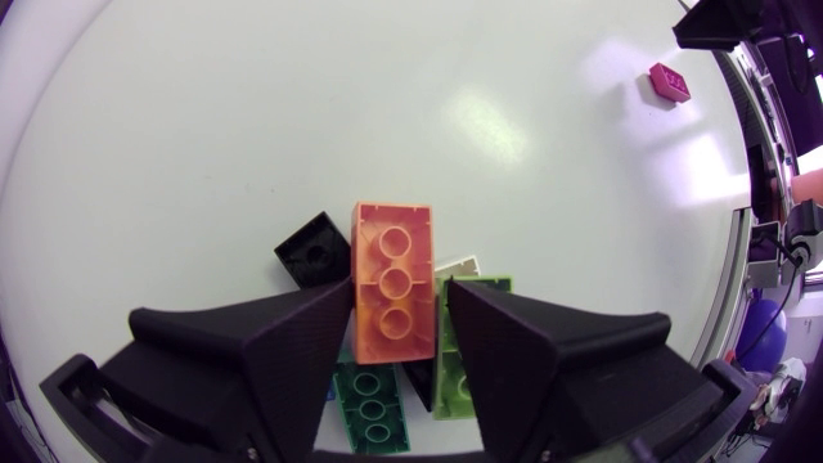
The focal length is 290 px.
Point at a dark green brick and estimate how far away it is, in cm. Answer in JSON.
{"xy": [374, 405], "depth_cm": 12.6}
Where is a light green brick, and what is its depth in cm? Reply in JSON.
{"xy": [459, 374], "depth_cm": 11.3}
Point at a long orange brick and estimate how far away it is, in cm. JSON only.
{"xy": [392, 296], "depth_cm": 12.7}
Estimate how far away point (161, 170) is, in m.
0.150
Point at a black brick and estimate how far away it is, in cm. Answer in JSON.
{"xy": [311, 248], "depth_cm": 13.2}
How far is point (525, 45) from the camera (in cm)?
18.7
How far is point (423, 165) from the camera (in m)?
0.165
